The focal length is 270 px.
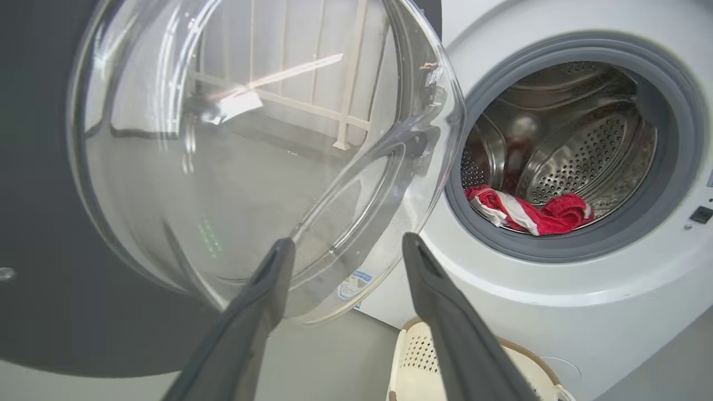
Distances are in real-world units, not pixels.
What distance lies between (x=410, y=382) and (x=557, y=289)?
1.030ft

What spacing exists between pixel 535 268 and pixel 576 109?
355mm

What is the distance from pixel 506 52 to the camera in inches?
13.25

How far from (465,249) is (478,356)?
1.473ft

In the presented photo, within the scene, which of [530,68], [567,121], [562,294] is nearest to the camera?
[530,68]

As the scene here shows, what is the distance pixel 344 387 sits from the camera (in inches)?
19.21

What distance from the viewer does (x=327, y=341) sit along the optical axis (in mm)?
562

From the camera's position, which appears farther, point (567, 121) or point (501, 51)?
point (567, 121)

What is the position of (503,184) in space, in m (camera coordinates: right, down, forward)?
(0.362, -0.028, 0.658)

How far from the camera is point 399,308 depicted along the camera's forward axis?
560 mm

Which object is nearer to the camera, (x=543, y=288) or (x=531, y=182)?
(x=543, y=288)

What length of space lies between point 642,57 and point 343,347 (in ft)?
2.126

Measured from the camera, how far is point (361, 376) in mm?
513

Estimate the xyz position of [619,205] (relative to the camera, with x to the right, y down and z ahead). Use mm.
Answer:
(398, 14, 393)

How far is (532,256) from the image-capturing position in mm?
436

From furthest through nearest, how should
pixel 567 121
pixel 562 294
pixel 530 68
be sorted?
pixel 567 121 > pixel 562 294 > pixel 530 68

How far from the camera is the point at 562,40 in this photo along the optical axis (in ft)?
1.013

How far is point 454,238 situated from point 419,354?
9.43 inches

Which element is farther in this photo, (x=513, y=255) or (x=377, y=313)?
(x=377, y=313)

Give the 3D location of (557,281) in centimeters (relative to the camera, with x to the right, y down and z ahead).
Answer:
(33.3, 14.1, 43.7)

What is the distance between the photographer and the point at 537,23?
309 millimetres

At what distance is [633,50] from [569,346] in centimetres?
46.6

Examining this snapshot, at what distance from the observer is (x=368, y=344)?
1.876ft
